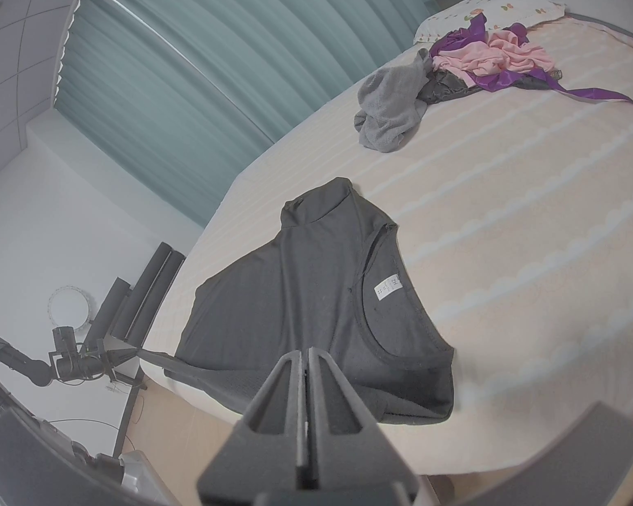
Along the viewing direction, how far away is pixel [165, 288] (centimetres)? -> roughly 195.8 centimetres
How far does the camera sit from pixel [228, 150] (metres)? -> roughly 1.757 metres
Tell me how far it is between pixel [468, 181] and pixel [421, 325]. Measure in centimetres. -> roughly 19.3 centimetres
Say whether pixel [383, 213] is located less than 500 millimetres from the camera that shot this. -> yes
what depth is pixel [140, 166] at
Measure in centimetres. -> roughly 184.9 centimetres
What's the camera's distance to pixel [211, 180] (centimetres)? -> roughly 204.2 centimetres
